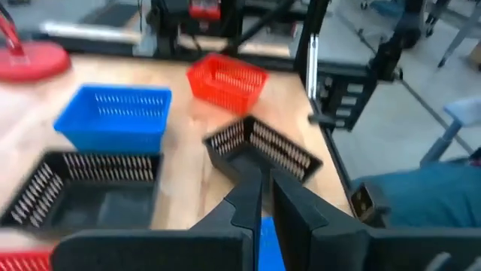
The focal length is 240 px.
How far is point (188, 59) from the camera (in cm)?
63.4
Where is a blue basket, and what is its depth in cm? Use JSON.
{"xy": [113, 119], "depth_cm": 44.6}
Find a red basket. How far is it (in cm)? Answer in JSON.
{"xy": [228, 81], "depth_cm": 57.8}
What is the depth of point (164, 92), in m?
0.435
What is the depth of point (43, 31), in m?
0.634
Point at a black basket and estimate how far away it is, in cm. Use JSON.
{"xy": [86, 190], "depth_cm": 34.1}
